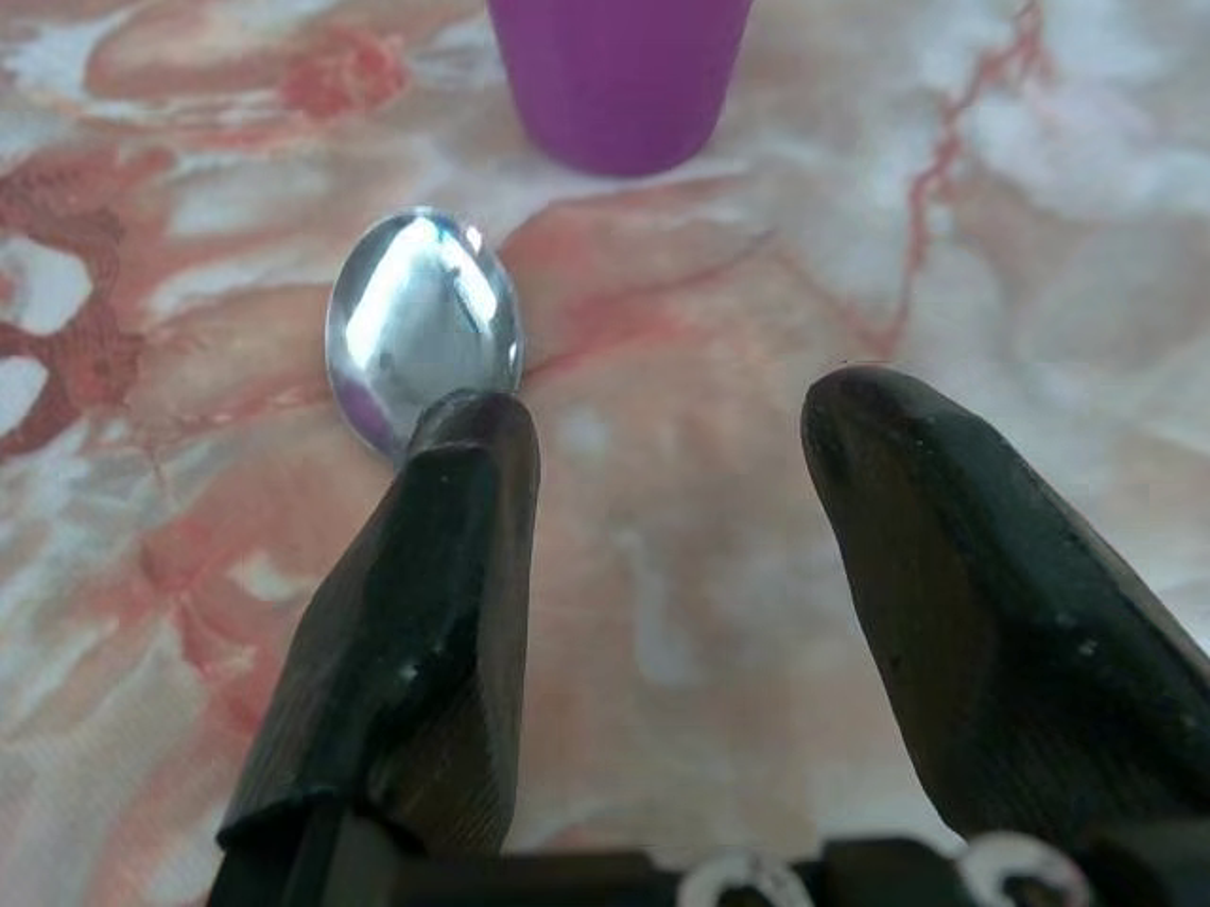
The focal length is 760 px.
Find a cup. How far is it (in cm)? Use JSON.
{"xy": [617, 78], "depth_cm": 16.2}
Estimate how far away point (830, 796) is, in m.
0.123
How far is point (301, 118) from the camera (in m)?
0.223
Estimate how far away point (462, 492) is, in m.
0.068
